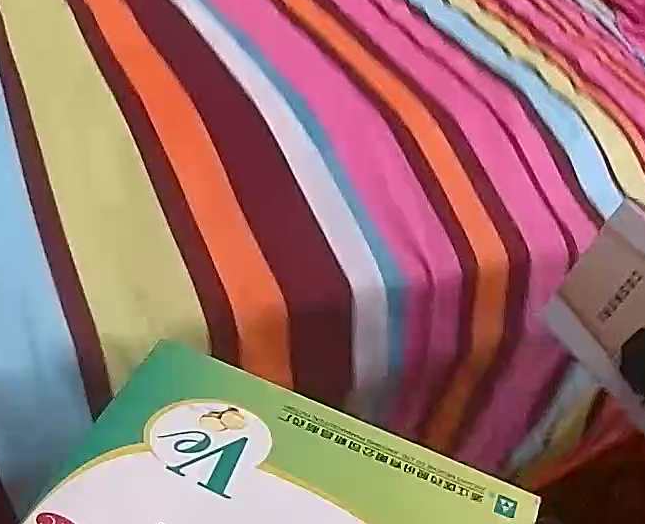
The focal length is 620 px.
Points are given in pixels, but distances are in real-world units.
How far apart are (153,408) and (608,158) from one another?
280 millimetres

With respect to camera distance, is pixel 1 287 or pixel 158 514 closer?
pixel 158 514

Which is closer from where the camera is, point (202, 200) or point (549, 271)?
point (202, 200)

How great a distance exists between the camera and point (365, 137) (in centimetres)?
23.2

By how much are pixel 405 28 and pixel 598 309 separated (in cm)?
21.2

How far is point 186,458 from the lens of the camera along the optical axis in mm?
104

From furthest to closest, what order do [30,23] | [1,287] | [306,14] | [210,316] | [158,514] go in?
[306,14] → [30,23] → [210,316] → [1,287] → [158,514]

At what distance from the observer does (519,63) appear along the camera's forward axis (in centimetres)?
33.8

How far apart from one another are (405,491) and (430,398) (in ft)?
0.481

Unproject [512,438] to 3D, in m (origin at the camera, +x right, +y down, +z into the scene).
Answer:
(0.112, 0.099, 0.336)

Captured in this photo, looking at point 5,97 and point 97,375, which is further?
point 5,97

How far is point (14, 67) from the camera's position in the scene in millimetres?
201

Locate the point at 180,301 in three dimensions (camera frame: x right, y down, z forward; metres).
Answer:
(-0.040, 0.011, 0.169)

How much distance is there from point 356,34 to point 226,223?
0.152 m

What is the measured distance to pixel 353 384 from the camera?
21.3cm

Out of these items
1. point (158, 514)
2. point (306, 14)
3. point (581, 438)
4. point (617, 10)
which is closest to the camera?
point (158, 514)

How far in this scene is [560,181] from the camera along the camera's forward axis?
0.270m

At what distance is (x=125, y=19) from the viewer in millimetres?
242

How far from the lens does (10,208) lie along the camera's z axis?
164mm

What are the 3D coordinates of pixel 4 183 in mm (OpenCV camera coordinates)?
(-95, -27, 168)

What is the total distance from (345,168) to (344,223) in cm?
2.5

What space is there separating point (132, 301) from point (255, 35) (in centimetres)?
14.9

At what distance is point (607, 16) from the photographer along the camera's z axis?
52.8 centimetres
